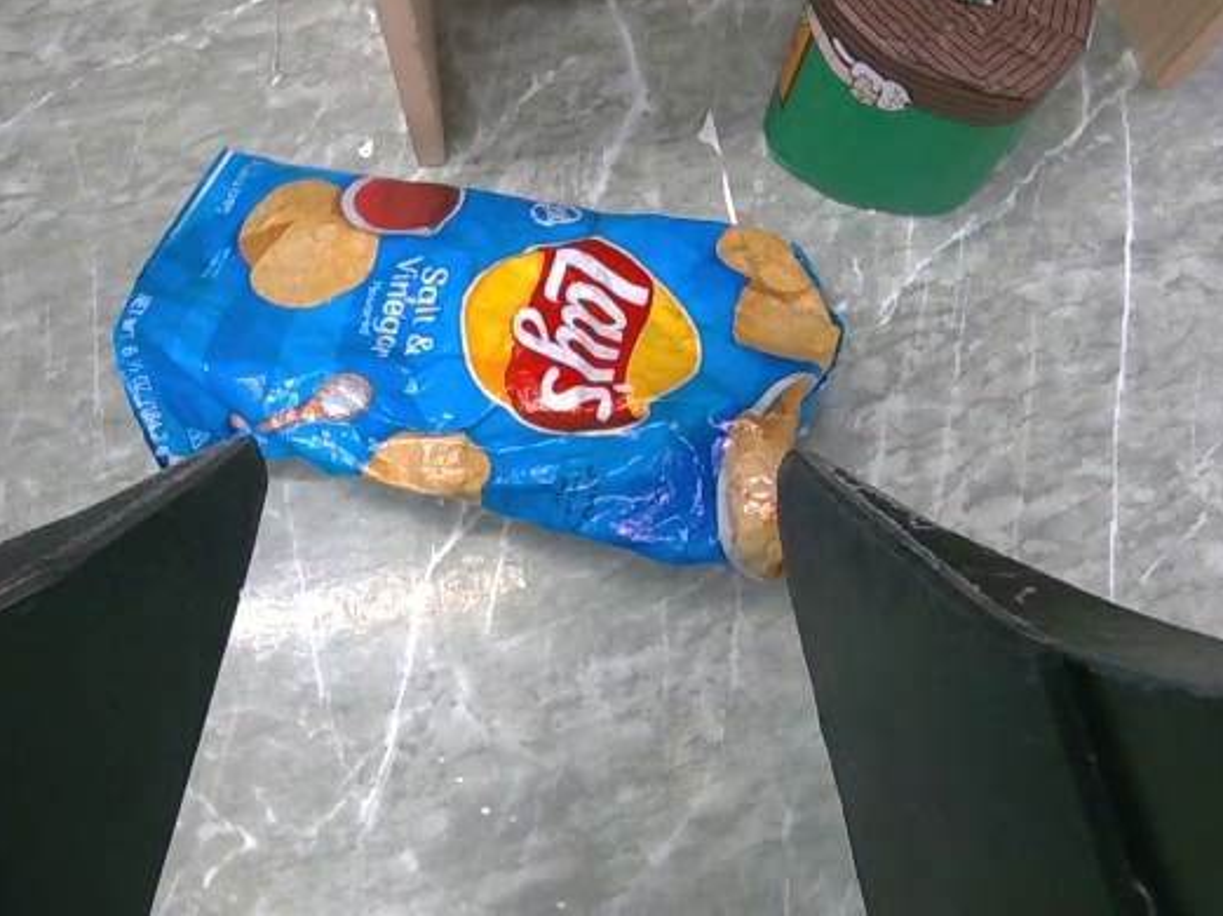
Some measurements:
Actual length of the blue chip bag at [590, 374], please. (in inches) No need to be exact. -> 11
